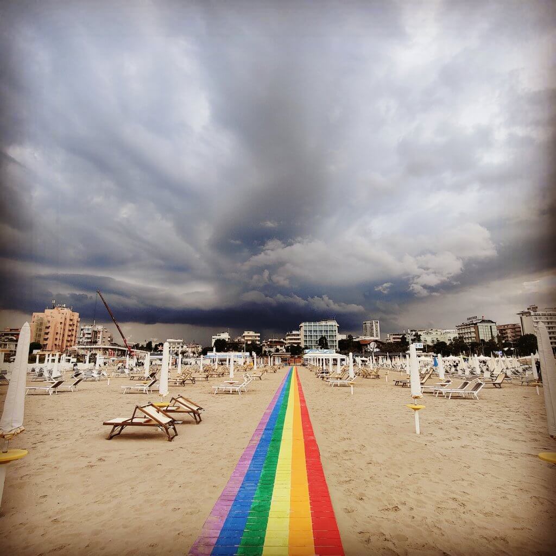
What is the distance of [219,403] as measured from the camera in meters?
12.6

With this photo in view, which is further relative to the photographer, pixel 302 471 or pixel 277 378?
pixel 277 378

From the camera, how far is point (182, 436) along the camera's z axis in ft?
24.2

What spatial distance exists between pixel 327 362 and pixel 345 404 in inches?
1874

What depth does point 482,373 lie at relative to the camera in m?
23.5

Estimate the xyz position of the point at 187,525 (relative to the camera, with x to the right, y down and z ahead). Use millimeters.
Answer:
(-988, 2692, 3400)

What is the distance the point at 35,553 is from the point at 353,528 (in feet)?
10.3

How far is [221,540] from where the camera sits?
3.11 meters

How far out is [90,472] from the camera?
502 centimetres

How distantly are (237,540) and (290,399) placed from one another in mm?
11473

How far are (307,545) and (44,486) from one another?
3.90 meters

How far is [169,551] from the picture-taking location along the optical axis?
2.95 meters

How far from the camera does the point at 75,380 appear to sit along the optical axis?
2041 cm

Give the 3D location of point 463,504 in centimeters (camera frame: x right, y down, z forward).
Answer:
(236, 287, 398)

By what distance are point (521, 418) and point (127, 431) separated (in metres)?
11.2

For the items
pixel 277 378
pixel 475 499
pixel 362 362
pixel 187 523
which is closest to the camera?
pixel 187 523

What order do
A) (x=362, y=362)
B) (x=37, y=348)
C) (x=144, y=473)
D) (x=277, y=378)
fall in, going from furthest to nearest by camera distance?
(x=37, y=348) → (x=362, y=362) → (x=277, y=378) → (x=144, y=473)

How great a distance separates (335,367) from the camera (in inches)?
1361

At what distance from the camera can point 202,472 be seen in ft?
16.5

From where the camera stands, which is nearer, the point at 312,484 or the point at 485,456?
the point at 312,484

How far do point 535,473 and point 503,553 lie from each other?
9.90 ft

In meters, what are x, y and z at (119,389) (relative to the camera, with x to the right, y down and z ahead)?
(-8.88, 6.24, 17.52)
